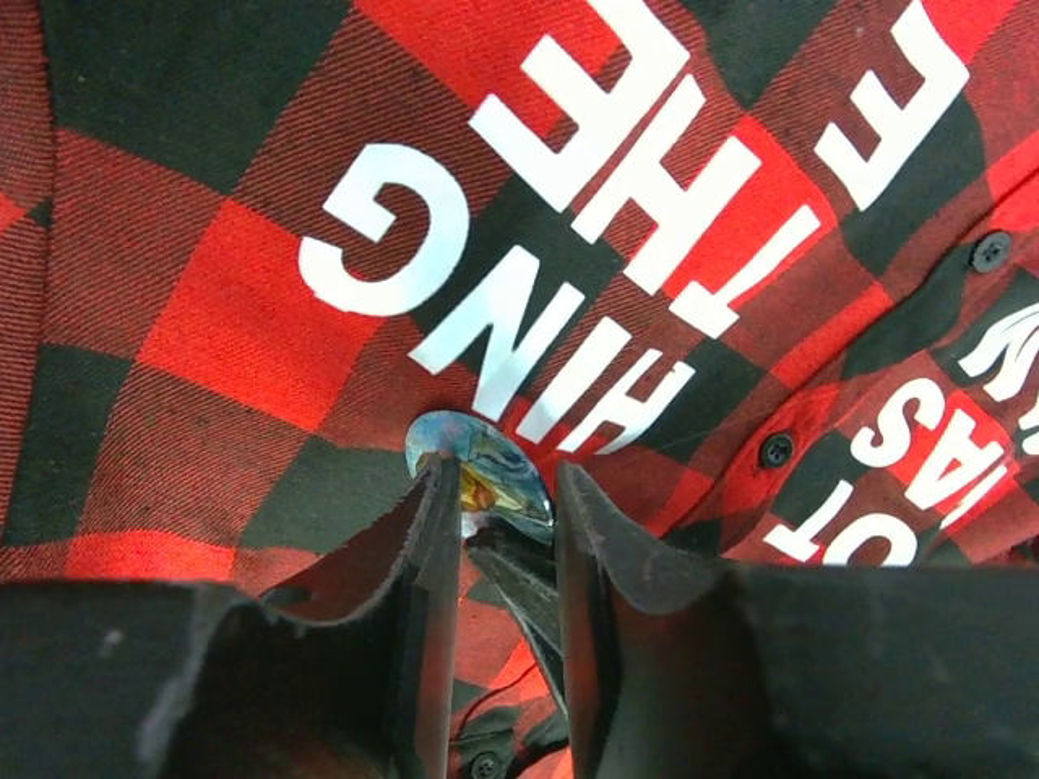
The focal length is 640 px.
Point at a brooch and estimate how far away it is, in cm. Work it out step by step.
Location: (489, 456)
Edges: (424, 414), (531, 538)
Span in the image = √((531 - 424)² + (538 - 414)²) = 164 px
Physical span ≈ 3.9 cm
Distance from the camera = focal length × physical span / span in the image = 640 × 3.9 / 164 = 15.2 cm
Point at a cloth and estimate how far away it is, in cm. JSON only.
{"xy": [213, 309], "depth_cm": 11.9}
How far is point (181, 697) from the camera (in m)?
0.03
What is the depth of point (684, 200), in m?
0.14
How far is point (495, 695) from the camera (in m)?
0.24
